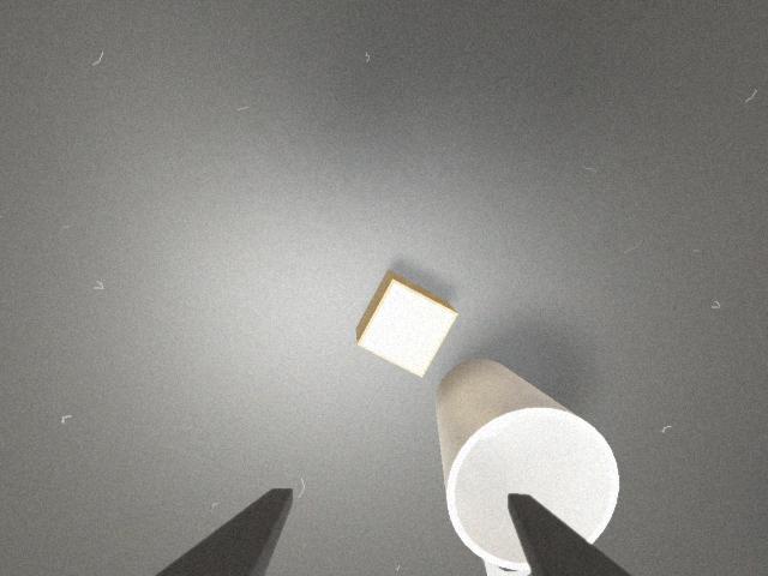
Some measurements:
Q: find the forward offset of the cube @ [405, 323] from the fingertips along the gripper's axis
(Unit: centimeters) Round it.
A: 17
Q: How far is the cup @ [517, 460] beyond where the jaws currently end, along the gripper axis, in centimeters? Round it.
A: 19
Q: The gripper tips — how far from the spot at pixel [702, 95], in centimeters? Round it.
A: 30
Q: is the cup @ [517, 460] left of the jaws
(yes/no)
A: no
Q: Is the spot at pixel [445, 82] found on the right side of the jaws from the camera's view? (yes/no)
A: yes
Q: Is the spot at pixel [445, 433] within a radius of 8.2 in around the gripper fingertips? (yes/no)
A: yes
